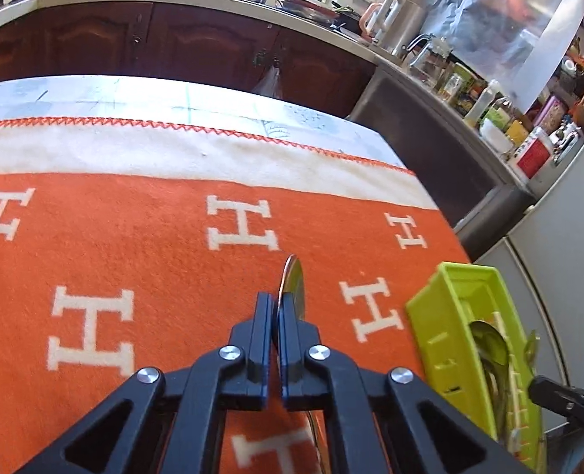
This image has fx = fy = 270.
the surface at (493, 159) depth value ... 48.9 centimetres
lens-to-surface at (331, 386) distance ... 6.5 centimetres
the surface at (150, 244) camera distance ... 13.7 centimetres
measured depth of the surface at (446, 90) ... 73.6 centimetres
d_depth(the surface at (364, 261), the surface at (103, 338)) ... 10.8 centimetres
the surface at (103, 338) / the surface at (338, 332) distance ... 13.0 centimetres
